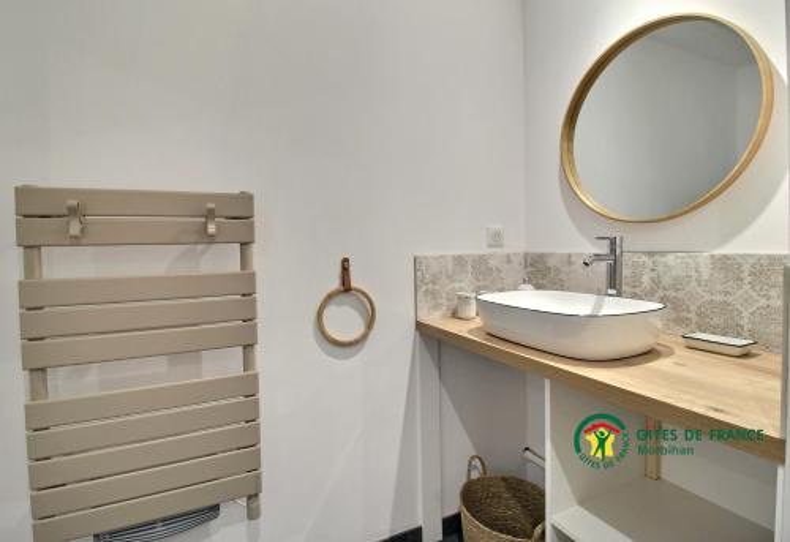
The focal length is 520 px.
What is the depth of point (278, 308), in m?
1.293
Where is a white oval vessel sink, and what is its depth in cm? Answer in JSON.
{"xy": [572, 323], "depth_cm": 99.5}
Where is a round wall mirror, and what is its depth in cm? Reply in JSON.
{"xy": [667, 119], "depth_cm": 123.3}
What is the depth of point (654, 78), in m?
1.255
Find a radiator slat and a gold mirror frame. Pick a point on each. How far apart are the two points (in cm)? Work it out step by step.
Radiator slat: at (128, 201), depth ≈ 109.4 cm
Gold mirror frame: at (602, 67), depth ≈ 137.2 cm
Difference across the image ≈ 117.8 cm
Depth difference = 137.2 − 109.4 = 27.8 cm
Distance = √(difference across the image² + depth difference²) = √(117.8² + 27.8²) = 121.0 cm
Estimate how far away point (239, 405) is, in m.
1.202
